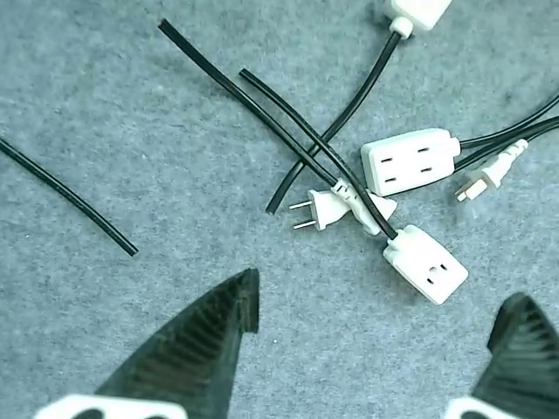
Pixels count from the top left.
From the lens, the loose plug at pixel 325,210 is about twenty-four centimetres away.
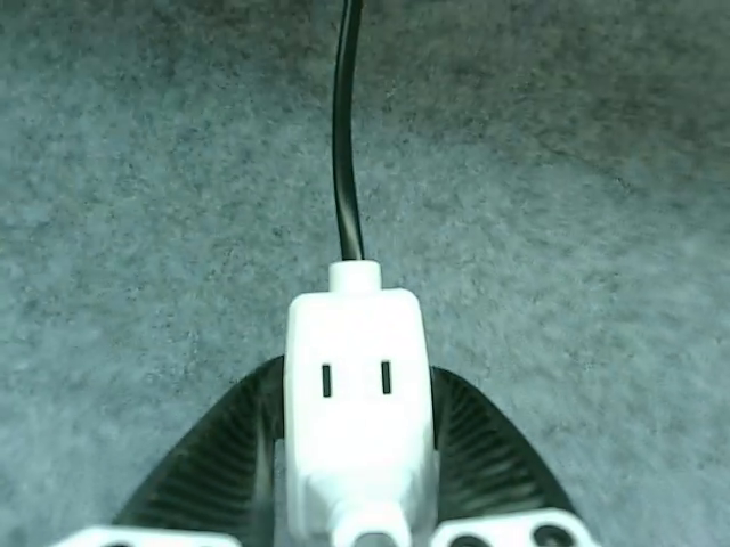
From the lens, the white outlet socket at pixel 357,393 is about eleven centimetres away.
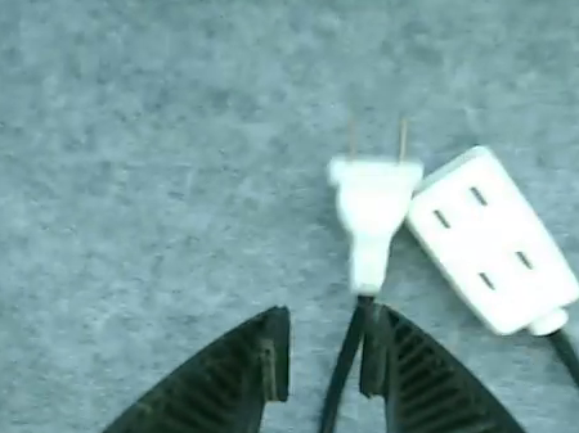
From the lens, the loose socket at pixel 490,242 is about seventeen centimetres away.
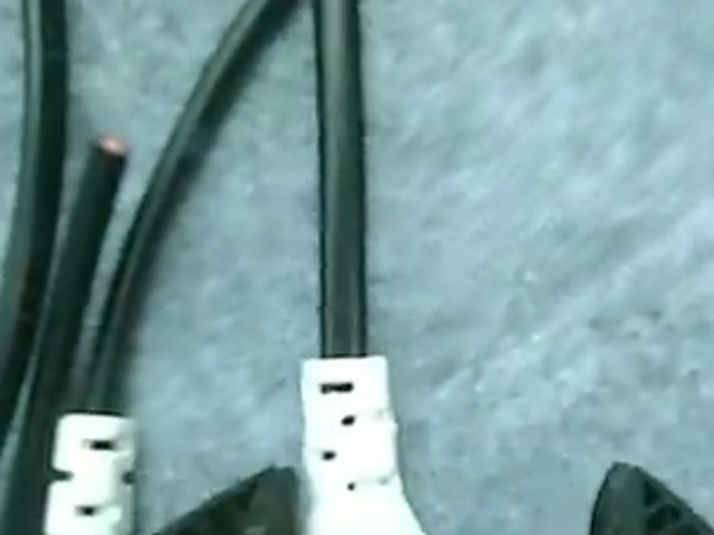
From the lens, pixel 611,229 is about thirteen centimetres away.
